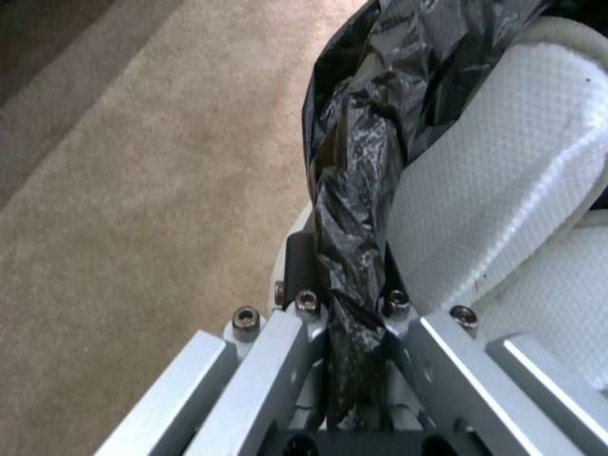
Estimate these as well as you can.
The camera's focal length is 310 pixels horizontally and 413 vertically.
Prompt: what depth is pixel column 519, row 192 at
Report lengths in inches.
Response: 5.4

Prompt: How far do you reckon pixel column 70, row 384 is from the crinkled black bag at column 355, row 209? Report lengths in inches.
Response: 17.3

Prompt: how much further back is pixel column 93, row 244 compared to pixel column 420, row 221
Report lengths in inches.
Response: 11.8

Prompt: the depth at the crinkled black bag at column 355, row 209? Report lengths in inches.
Response: 3.8

Prompt: Find the depth of pixel column 259, row 434. Report lengths in inches.
Response: 2.5

